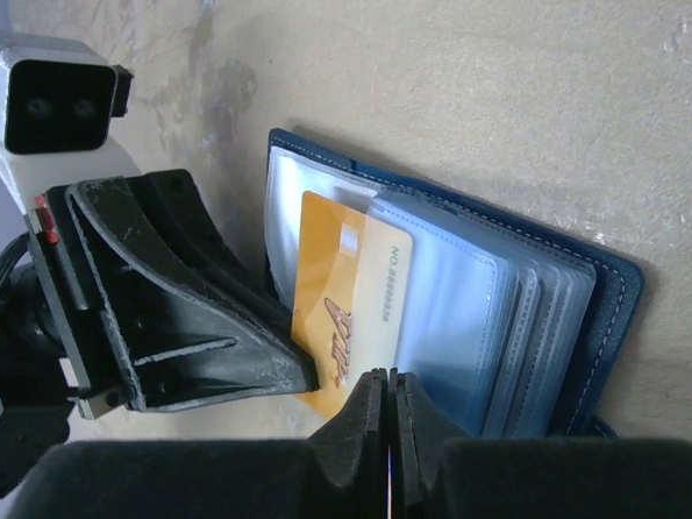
1. Which is the closer of the two, point <256, 301> or point <503, 85>?
A: point <503, 85>
B: point <256, 301>
A: point <503, 85>
2. How far into the scene is point <226, 187>, counting from the camera?
A: 85.9 cm
B: 48.6 cm
C: 27.4 cm
C: 27.4 cm
3. Depth check: is point <266, 412> in front of point <91, 335> from the camera's point of view?
A: Yes
B: No
B: No
4. Depth check: which is nearer the camera, point <149, 165> or point <573, 419>?
A: point <149, 165>
B: point <573, 419>
B: point <573, 419>
5. how far point <256, 301> from point <503, 85>
A: 12.7 cm
B: 8.5 cm
C: 3.9 cm
D: 5.7 cm
A: 12.7 cm
6. Say how far point <149, 165> is from point <266, 412>.
A: 19.3 cm
B: 10.2 cm
A: 19.3 cm
